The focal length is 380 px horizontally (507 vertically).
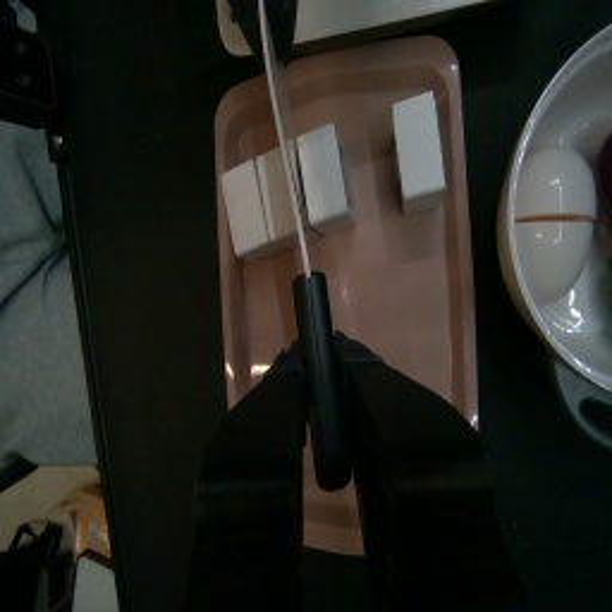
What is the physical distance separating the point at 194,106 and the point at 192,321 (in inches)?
4.46

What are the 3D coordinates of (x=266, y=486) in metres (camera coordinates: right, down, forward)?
(-0.008, 0.026, 0.072)

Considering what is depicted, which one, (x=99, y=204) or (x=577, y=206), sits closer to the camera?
(x=577, y=206)

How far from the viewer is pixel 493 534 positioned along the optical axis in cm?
7.1

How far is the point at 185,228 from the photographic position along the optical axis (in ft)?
0.868

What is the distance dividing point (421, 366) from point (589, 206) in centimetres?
9.9

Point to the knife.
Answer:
(278, 132)

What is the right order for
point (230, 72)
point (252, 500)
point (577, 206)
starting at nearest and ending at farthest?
point (252, 500) → point (577, 206) → point (230, 72)

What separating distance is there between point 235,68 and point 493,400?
0.743ft

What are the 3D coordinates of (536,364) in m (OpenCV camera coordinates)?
(0.126, 0.025, 0.205)

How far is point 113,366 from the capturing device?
281 millimetres

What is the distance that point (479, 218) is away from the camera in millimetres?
212

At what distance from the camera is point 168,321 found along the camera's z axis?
269mm

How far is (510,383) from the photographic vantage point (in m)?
0.209

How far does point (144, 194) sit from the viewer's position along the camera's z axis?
27.4 centimetres

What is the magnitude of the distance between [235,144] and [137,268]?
103 millimetres

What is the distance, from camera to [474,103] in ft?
0.700

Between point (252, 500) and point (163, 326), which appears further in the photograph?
point (163, 326)
